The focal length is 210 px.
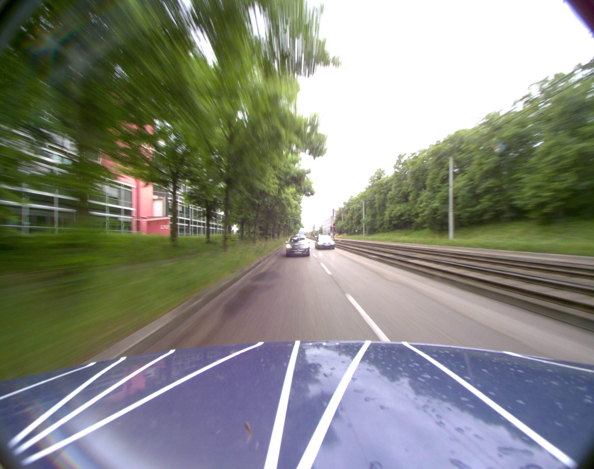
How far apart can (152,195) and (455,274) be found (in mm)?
49630

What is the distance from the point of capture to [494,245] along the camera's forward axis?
1964 centimetres

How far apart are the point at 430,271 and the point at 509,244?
16.8m

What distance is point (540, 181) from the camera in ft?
59.0

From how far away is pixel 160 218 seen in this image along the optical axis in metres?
38.4

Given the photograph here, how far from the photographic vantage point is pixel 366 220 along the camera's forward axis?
57904 millimetres

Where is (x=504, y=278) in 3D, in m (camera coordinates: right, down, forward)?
(6.86, 1.38, 6.92)

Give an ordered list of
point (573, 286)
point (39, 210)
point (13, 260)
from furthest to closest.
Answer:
point (39, 210) > point (13, 260) > point (573, 286)

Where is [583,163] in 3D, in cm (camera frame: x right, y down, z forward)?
(2224, -571, 1626)

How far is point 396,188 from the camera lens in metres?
47.2

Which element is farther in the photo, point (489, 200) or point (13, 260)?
point (489, 200)

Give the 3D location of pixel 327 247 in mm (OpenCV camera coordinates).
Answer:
(3059, 1113, 22001)

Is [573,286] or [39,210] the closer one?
[573,286]

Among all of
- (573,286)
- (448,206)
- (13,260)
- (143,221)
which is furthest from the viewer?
(143,221)

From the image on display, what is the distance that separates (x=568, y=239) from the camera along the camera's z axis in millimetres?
15540

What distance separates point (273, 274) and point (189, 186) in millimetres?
14389

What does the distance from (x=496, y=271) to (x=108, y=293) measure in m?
12.2

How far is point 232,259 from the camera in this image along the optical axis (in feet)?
26.4

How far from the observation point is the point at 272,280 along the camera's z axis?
7.75 m

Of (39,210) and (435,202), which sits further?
(435,202)

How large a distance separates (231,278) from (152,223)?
39861 millimetres

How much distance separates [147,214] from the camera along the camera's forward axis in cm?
4017

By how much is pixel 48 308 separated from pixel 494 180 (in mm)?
32569
